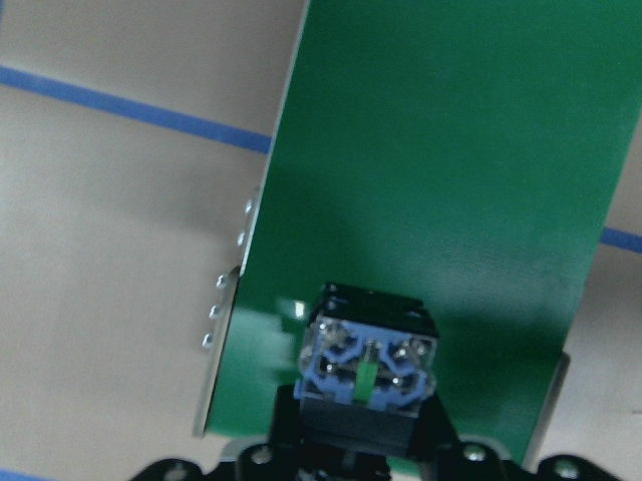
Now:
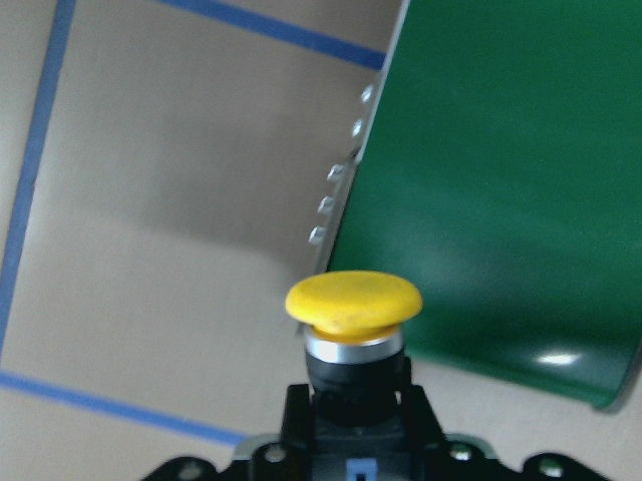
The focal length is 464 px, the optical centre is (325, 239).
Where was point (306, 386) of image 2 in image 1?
on the gripper
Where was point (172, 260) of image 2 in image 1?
[102, 327]
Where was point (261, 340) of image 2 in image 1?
[191, 403]
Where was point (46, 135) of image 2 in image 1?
out of view
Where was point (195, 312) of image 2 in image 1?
[126, 376]
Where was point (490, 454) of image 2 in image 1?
on the gripper
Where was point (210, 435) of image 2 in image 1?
out of view
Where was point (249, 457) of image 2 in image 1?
on the gripper
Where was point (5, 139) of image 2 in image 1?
out of view
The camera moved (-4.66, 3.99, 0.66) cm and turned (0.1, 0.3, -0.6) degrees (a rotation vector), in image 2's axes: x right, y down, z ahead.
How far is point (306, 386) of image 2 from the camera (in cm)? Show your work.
Same point in image 1: it moves with the camera, so can't triangulate
Depth ≈ 15.3 cm
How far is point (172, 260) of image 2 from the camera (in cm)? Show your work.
Same point in image 1: (102, 327)
Lens distortion: small
Without the rotation = (102, 327) rotated by (-0.1, -0.3, 0.6) degrees = (98, 326)
Disparity in x = 98 − 172 = -74 px
Pixels from centre = 98 − 325 = -227 px
Depth = (focal length × move right − pixels from centre × move ahead) / disparity = (464 × (-4.66) − (-227) × 0.66) / (-74) = (-2162.24 − (-149.82)) / (-74) = -2012.42 / (-74) = 27.2 cm
